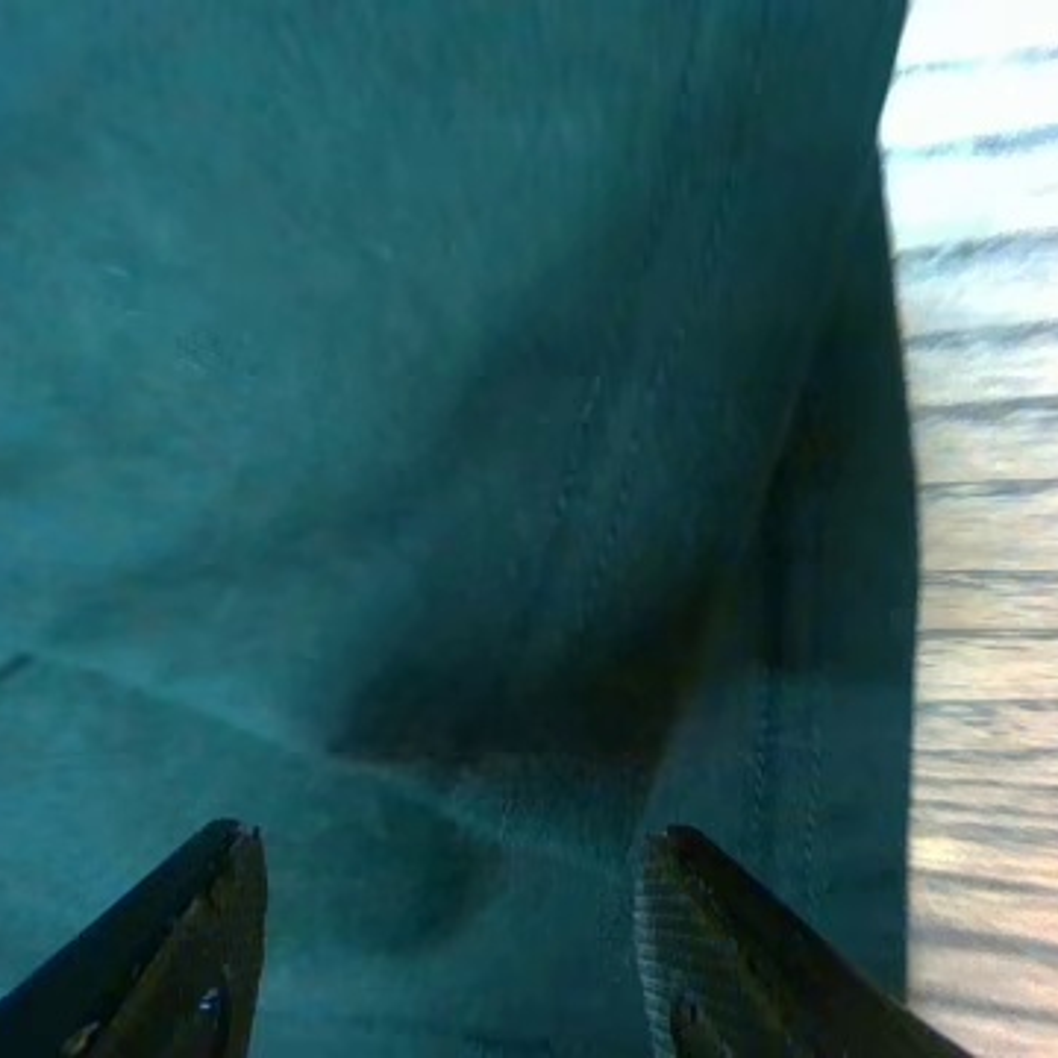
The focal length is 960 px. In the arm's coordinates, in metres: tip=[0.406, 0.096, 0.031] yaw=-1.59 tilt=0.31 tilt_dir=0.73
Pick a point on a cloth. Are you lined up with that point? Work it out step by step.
Cloth: pixel (210, 395)
Where the gripper would land: (507, 720)
Gap right in the picture ≈ -0.043 m
Gap up in the picture ≈ 0.044 m
Picture right, in the arm's axes = (cos(yaw), sin(yaw)) = (cos(-1.59), sin(-1.59)) = (-0.019, -1.000)
Picture up, in the arm's axes = (-sin(yaw), cos(yaw)) = (1.000, -0.019)
Move = gap right · picture right + gap up · picture up = -0.043 · (-0.019, -1.000) + 0.044 · (1.000, -0.019) = (0.045, 0.042) m
Target = tip + move = (0.406, 0.096) + (0.045, 0.042) = (0.451, 0.138) m
Distance to move = √(0.045² + 0.042²) = 0.062 m
Lined up (within 0.02 m)? 0.062 ≥ 0.02, so no
